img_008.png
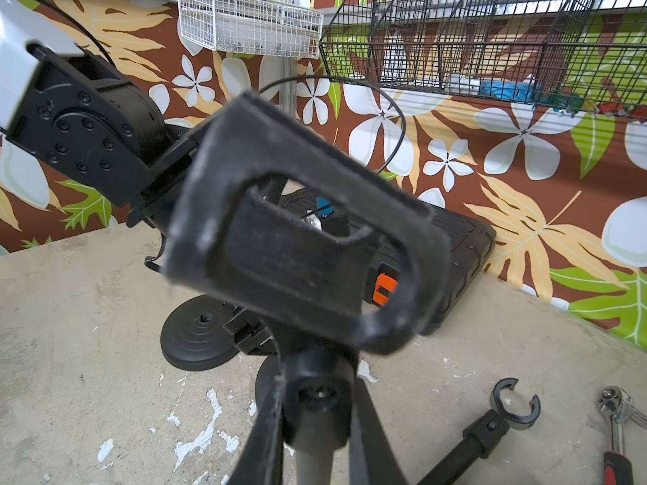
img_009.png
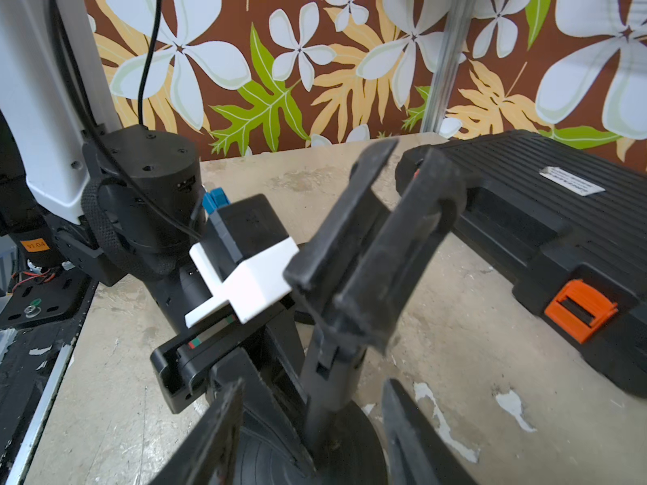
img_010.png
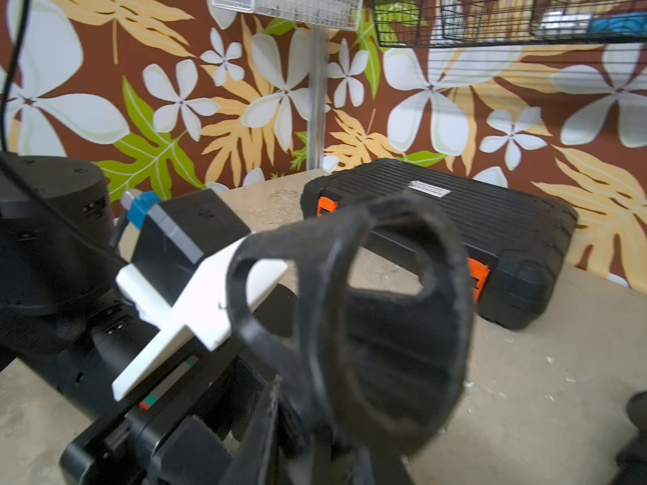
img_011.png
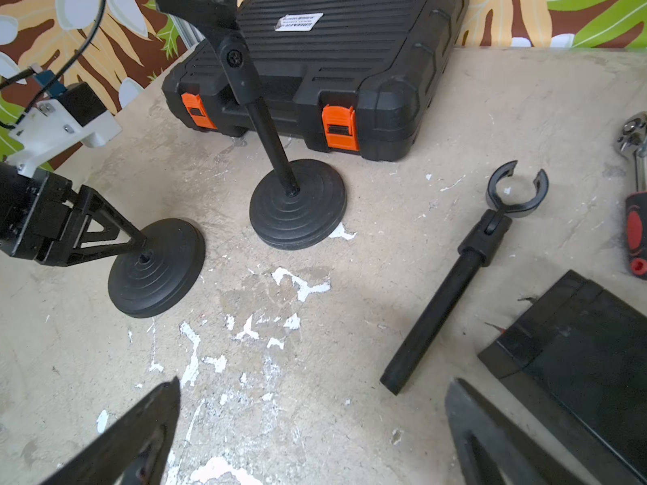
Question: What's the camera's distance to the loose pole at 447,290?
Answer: Depth: 21.0 centimeters.

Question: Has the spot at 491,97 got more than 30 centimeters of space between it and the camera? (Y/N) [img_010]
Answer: Y

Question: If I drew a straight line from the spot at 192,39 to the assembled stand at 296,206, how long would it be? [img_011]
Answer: 65.0 centimeters

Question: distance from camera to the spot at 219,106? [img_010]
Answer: 60.8 centimeters, roughly.

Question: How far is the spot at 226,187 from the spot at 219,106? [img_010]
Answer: Approximately 17.8 centimeters.

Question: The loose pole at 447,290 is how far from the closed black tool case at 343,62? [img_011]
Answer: Just about 24.4 centimeters.

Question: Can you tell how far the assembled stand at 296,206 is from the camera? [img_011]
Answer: The camera is 28.4 centimeters from the assembled stand at 296,206.

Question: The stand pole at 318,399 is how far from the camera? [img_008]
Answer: About 7.1 centimeters.

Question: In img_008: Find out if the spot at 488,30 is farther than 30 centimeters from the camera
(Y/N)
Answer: Y

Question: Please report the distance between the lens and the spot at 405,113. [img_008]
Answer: Somewhere near 58.5 centimeters.

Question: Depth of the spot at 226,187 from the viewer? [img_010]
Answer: 69.5 centimeters, roughly.

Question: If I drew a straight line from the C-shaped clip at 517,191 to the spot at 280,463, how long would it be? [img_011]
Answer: Straight line: 29.8 centimeters.

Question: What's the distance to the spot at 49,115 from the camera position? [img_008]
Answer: The spot at 49,115 sits about 15.6 centimeters away.

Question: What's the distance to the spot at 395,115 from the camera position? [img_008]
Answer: That's 60.4 centimeters.

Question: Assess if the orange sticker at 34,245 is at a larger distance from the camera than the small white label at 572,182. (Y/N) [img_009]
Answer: N

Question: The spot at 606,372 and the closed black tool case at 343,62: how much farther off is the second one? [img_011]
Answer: The closed black tool case at 343,62 is farther by 14.7 centimeters.

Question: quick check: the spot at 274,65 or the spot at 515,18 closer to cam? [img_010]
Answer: The spot at 515,18 is closer.

